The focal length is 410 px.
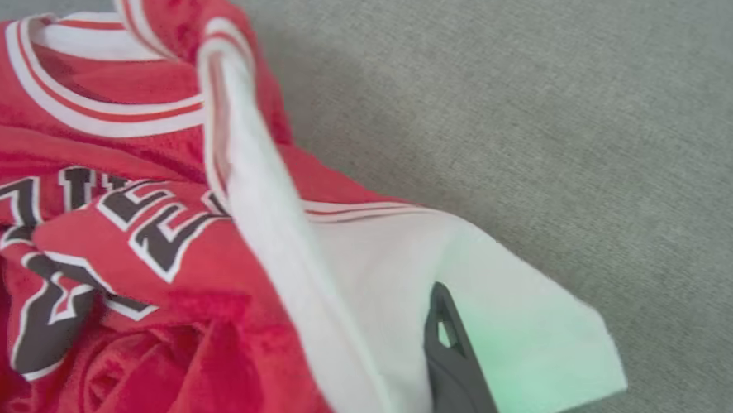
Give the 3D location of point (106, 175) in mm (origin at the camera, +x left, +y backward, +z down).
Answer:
(108, -182, -13)

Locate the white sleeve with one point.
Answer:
[483,271]

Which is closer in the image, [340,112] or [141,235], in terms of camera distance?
[141,235]

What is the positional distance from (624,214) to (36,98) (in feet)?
0.875

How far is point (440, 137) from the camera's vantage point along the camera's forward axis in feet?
0.605

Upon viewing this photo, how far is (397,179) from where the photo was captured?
0.595 ft

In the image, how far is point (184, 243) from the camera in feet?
0.401

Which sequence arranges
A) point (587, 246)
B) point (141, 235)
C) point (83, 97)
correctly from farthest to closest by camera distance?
point (83, 97) → point (587, 246) → point (141, 235)

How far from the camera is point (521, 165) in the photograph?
17.5cm

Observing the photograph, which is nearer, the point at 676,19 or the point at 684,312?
the point at 684,312

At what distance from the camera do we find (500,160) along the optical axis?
177 millimetres

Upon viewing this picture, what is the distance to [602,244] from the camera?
160 millimetres

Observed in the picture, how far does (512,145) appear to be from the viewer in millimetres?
179

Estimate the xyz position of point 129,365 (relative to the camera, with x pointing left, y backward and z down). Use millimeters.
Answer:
(78, -141, 53)

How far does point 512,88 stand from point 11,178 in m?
0.222

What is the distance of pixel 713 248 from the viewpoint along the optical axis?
0.154 meters

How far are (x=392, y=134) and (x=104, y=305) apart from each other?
13.1 centimetres

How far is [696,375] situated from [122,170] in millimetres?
246
